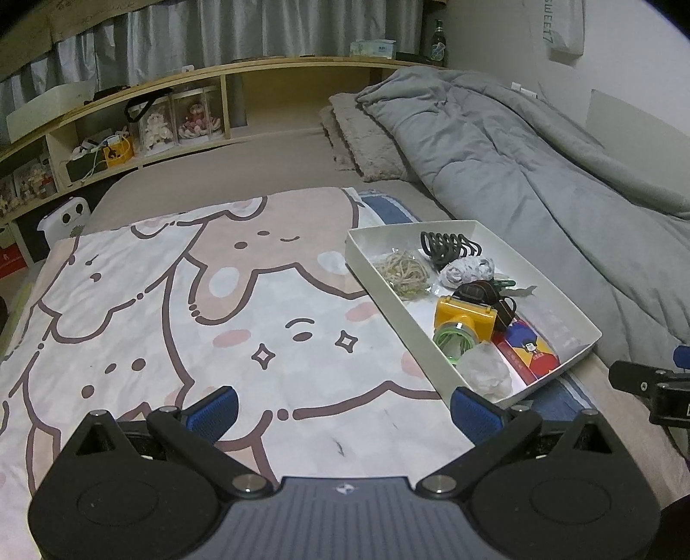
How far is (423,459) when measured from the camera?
0.271 meters

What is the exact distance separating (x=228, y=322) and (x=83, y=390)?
0.218m

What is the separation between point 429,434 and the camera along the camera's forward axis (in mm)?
291

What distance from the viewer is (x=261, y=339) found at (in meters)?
0.378

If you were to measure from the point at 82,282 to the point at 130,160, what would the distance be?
0.762 meters

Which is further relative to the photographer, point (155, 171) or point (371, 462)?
point (155, 171)

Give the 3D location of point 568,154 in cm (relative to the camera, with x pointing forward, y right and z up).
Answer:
(58.8, 55.9, 40.5)

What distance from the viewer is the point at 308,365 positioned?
14.01 inches

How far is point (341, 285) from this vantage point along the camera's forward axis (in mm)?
449

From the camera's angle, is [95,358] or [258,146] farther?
[258,146]

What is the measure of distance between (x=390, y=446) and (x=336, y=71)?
4.573 feet

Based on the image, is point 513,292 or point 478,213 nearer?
point 513,292

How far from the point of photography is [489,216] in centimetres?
54.0

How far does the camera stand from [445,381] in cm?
30.7

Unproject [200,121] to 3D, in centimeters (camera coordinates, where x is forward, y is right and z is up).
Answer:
(91.7, -51.8, 69.6)

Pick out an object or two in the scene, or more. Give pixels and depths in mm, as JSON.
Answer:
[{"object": "white tray", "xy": [574, 319], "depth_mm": 386}, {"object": "cartoon blanket", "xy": [173, 310], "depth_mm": 401}, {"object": "yellow headlamp", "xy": [464, 321], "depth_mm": 337}]

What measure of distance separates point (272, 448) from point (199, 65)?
140.8 cm

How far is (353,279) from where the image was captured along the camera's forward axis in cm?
46.1
